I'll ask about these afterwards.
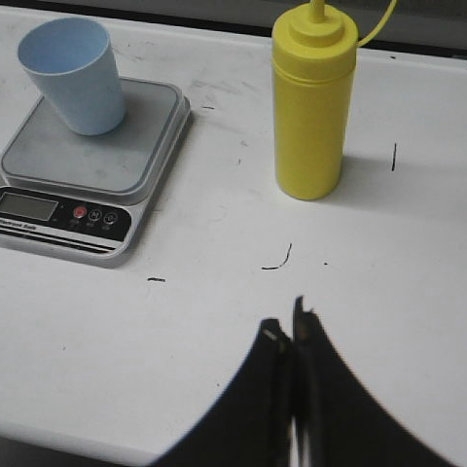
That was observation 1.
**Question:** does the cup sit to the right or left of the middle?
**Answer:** left

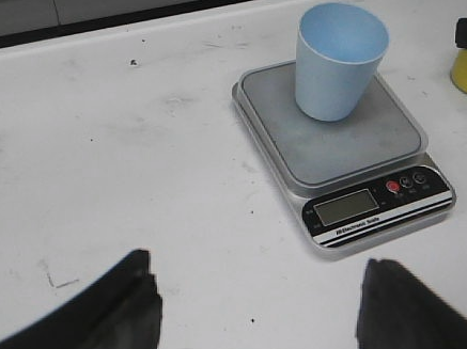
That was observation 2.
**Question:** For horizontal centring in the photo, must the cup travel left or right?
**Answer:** left

